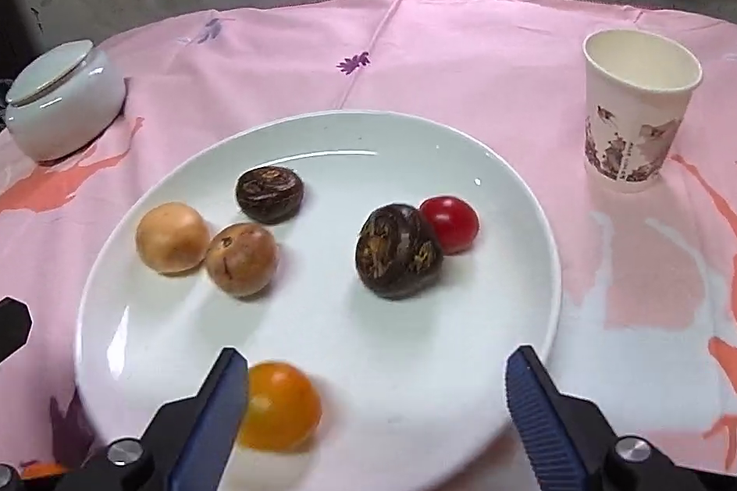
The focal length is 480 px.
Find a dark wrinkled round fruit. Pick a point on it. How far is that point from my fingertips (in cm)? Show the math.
Where the fingertips would meet: at (384, 365), depth ~ 12.9 cm
Dark wrinkled round fruit: at (270, 194), depth ~ 27.8 cm
Forward = object depth - fingertip depth = 27.8 - 12.9 = 14.9 cm
Right of the fingertips ~ -6.6 cm
Down from the fingertips ~ -5.9 cm
Straight-line distance = sqrt(forward**2 + right**2 + down**2) = sqrt(14.9**2 + (-6.6)**2 + (-5.9)**2) = 17.3 cm
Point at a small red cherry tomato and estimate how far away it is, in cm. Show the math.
Position in the image: (451, 224)
Edge pixels: (438, 196), (470, 248)
Size in the image = sqrt((470 - 438)**2 + (248 - 196)**2) = 61 px
Physical size ~ 3.2 cm
Depth = focal length * physical size / size in the image = 480 * 3.2 / 61 = 25.2 cm
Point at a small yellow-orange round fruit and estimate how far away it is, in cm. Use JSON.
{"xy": [279, 405], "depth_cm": 17.6}
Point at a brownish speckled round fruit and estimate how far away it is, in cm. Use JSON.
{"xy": [240, 259], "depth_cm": 23.5}
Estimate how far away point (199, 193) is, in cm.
30.2
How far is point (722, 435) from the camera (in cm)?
16.1
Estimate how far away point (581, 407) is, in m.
0.088
